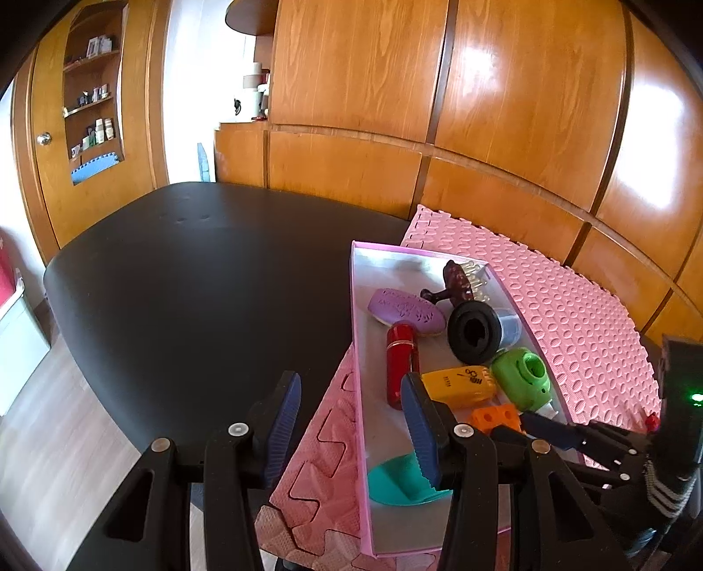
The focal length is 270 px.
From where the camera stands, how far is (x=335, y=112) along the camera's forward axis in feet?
1.52

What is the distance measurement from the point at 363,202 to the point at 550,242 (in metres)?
0.43

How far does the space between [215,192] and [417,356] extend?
0.64m

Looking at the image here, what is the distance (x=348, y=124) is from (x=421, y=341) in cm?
47.7

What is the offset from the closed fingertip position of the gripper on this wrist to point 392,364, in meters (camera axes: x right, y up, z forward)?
(0.032, -0.008, 0.068)

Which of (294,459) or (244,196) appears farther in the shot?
(244,196)

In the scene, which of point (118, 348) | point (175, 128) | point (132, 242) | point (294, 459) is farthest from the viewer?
point (175, 128)

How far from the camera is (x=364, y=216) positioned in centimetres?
51.6

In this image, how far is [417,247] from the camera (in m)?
0.38

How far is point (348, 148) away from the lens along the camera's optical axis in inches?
20.00

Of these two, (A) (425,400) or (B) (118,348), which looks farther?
(B) (118,348)

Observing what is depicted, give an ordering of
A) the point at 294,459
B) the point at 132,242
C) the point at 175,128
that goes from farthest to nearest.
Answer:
the point at 175,128 → the point at 132,242 → the point at 294,459

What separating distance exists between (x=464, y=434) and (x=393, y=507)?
10.9 cm

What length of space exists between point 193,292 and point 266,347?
0.14 m

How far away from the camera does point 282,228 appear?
1.464ft

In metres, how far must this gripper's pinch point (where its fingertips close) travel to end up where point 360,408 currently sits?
0.04

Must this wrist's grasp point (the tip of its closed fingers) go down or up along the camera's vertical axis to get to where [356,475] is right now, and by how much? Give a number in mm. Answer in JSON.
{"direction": "down", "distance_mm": 76}

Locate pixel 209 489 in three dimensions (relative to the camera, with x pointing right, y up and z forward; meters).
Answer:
(-0.035, -0.045, 0.049)

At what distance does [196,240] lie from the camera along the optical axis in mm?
401

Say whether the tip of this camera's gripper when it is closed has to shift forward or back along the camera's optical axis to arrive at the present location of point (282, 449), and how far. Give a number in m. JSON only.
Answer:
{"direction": "back", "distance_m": 0.051}

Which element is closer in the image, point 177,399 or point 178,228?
point 177,399

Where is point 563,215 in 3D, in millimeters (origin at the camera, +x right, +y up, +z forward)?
(441, 190, 406)

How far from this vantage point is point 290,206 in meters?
0.52

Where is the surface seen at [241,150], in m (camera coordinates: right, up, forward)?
(-0.291, 0.418, 0.596)

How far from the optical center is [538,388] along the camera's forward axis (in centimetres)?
17.5

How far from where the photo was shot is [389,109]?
0.42 metres

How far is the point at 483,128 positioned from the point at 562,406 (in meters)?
0.47
